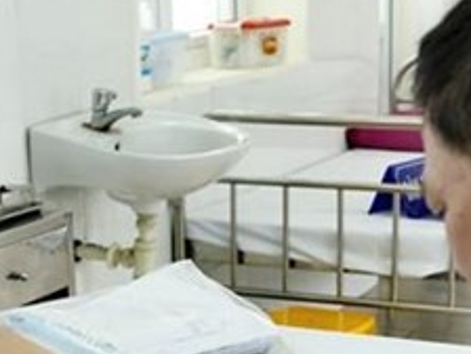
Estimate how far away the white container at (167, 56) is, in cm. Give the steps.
Edges: (164, 31), (164, 88)
True size ≈ 16.8 cm
Apparent size = 88 − 31 = 57 px
Focal length ≈ 1290 px
Distance = focal length × true size ÷ apparent size = 1290 × 16.8 ÷ 57 = 380.2 cm
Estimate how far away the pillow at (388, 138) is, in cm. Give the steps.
Edges: (344, 137), (422, 141)
True size ≈ 26.9 cm
Apparent size = √((422 − 344)² + (141 − 137)²) = 78 px
Distance = focal length × true size ÷ apparent size = 1290 × 26.9 ÷ 78 = 444.9 cm
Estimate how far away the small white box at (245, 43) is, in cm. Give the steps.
Edges: (210, 44), (287, 39)
True size ≈ 25.2 cm
Apparent size = √((287 − 210)² + (44 − 39)²) = 77 px
Distance = focal length × true size ÷ apparent size = 1290 × 25.2 ÷ 77 = 422.2 cm
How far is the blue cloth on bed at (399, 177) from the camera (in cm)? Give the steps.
Edges: (369, 213), (435, 213)
True size ≈ 18.3 cm
Apparent size = 435 − 369 = 66 px
Distance = focal length × true size ÷ apparent size = 1290 × 18.3 ÷ 66 = 357.7 cm
